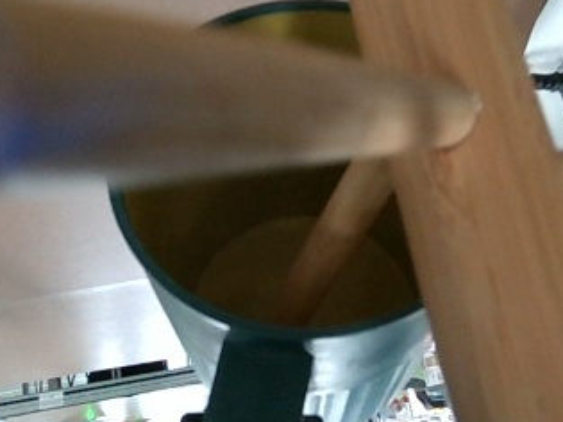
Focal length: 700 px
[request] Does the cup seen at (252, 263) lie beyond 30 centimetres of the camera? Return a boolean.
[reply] false
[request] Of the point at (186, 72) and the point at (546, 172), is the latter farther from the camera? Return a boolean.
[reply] true
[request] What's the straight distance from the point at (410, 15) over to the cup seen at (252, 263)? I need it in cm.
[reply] 10.8 centimetres
